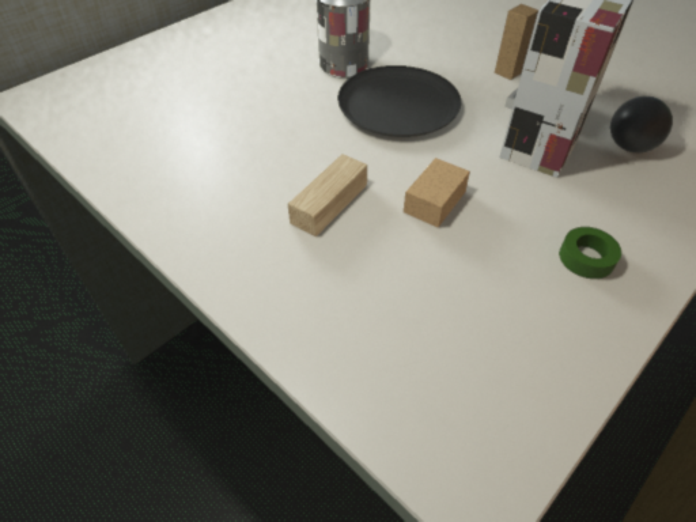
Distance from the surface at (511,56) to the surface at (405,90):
156mm
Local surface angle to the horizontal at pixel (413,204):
89°
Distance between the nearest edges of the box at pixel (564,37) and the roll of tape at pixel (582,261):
98mm
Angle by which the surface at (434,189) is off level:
0°
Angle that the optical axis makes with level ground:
49°
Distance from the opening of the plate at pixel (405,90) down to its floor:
11mm
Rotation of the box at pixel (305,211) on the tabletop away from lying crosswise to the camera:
56°
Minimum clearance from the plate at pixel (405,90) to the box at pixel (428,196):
68mm
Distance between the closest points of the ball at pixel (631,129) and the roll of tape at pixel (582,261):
153mm
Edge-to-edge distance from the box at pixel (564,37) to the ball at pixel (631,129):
29mm
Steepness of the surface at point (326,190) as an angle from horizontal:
1°
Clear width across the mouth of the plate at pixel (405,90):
162mm
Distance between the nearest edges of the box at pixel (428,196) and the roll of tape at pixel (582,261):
120mm
